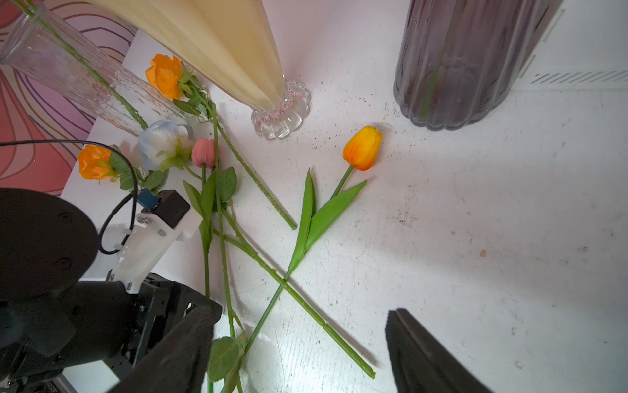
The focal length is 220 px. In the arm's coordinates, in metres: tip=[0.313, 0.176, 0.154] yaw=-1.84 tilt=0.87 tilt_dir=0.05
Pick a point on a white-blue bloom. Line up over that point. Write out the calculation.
White-blue bloom: at (162, 143)
Spot straight below the gripper: (354, 299)
Error right in the image ≈ -0.263 m
Error up in the image ≈ 0.196 m
Image right, in the arm's axes = (cos(yaw), sin(yaw)) = (cos(-1.84), sin(-1.84)) = (-0.266, -0.964)
Image up, in the arm's axes = (-sin(yaw), cos(yaw)) = (0.964, -0.266)
Move = error right × image right + error up × image up = -0.263 × (-0.266, -0.964) + 0.196 × (0.964, -0.266) = (0.259, 0.201) m
Target = tip + move = (0.313, 0.176) + (0.259, 0.201) = (0.572, 0.377) m
Length of the move = √(0.259² + 0.201²) = 0.328 m
Lined up to begin with (within 0.02 m)? 0.328 ≥ 0.02, so no
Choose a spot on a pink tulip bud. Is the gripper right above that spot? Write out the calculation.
Pink tulip bud: at (203, 153)
Spot straight below the gripper: (354, 299)
Error right in the image ≈ -0.204 m
Error up in the image ≈ 0.182 m
Image right, in the arm's axes = (cos(yaw), sin(yaw)) = (cos(-1.84), sin(-1.84)) = (-0.266, -0.964)
Image up, in the arm's axes = (-sin(yaw), cos(yaw)) = (0.964, -0.266)
Move = error right × image right + error up × image up = -0.204 × (-0.266, -0.964) + 0.182 × (0.964, -0.266) = (0.230, 0.148) m
Target = tip + move = (0.313, 0.176) + (0.230, 0.148) = (0.543, 0.324) m
Length of the move = √(0.230² + 0.148²) = 0.274 m
Lined up (within 0.02 m)? 0.274 ≥ 0.02, so no
